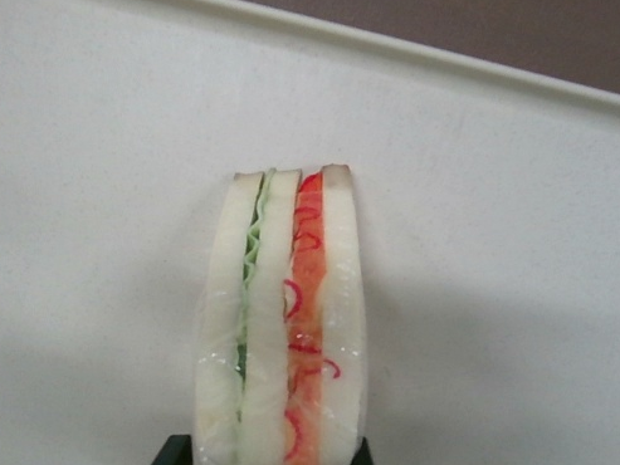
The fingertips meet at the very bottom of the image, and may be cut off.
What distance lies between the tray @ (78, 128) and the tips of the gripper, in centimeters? 14.8 cm
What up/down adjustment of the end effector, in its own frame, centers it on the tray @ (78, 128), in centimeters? up 11.5 cm
